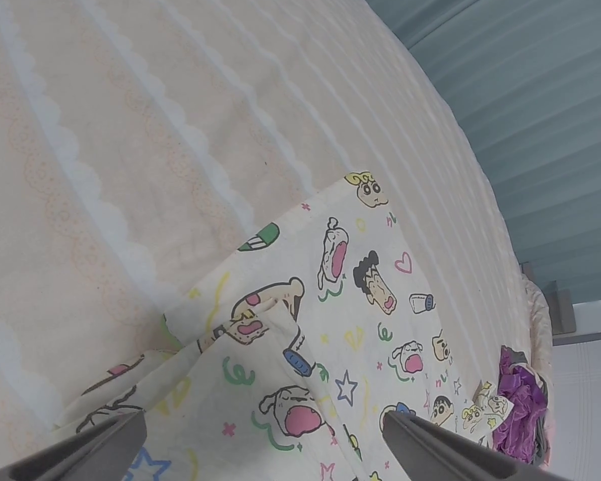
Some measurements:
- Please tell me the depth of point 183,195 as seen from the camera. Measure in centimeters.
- 15.1 centimeters
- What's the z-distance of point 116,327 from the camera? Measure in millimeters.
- 102 millimeters
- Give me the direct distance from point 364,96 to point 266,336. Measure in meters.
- 0.397 meters
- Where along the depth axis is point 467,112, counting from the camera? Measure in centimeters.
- 119.5 centimeters
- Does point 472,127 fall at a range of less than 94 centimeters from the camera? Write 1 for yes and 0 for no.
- 0
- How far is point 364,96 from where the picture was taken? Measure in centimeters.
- 39.7 centimeters
